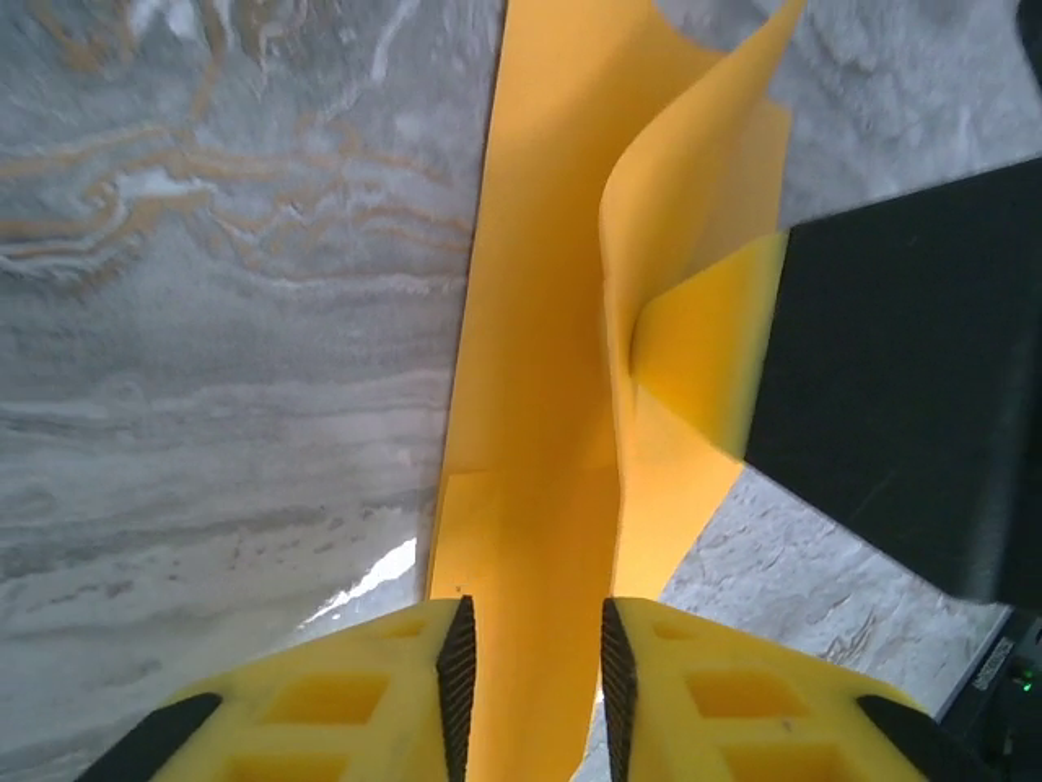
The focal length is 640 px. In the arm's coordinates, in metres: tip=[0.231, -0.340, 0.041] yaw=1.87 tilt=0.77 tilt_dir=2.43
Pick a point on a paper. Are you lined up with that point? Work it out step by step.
Paper: pixel (538, 326)
Where the gripper would land if lowered straight down: (439, 579)
Gap right in the picture ≈ 0.021 m
Gap up in the picture ≈ 0.046 m
Picture right, in the arm's axes = (cos(yaw), sin(yaw)) = (cos(1.87), sin(1.87)) = (-0.295, 0.956)
Picture up, in the arm's axes = (-sin(yaw), cos(yaw)) = (-0.956, -0.295)
Move = gap right · picture right + gap up · picture up = 0.021 · (-0.295, 0.956) + 0.046 · (-0.956, -0.295) = (-0.050, 0.007) m
Goal = tip + move = (0.231, -0.340) + (-0.050, 0.007) = (0.181, -0.333) m
Length of the move = √((-0.050)² + 0.007²) = 0.050 m
Lined up (within 0.02 m)? 0.050 ≥ 0.02, so no
